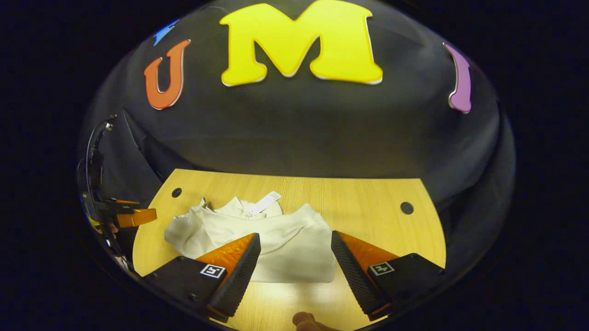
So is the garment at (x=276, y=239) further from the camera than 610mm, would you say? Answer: no
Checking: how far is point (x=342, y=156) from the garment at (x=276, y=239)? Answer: about 318mm
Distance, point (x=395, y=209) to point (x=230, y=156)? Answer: about 587mm
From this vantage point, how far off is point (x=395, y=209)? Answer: about 372mm
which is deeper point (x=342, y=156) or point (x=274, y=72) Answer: point (x=342, y=156)
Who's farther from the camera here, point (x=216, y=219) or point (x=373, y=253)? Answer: point (x=216, y=219)
